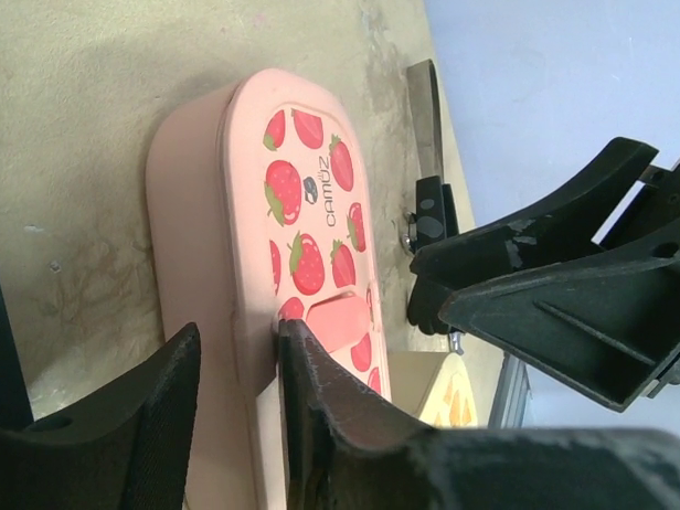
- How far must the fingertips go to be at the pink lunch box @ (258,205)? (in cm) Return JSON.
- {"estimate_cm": 3.8}
